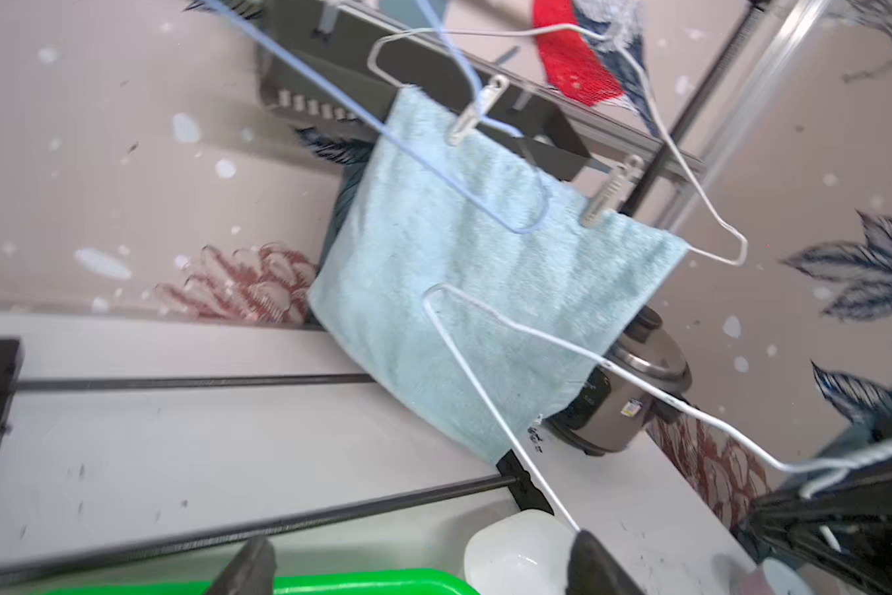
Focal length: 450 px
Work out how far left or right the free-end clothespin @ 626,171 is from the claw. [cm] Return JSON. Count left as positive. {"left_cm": -18.2}
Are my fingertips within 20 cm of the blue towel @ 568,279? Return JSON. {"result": false}
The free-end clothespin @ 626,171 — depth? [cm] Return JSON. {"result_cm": 39.1}
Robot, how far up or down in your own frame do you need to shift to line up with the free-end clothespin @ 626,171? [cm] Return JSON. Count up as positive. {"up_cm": 0.5}
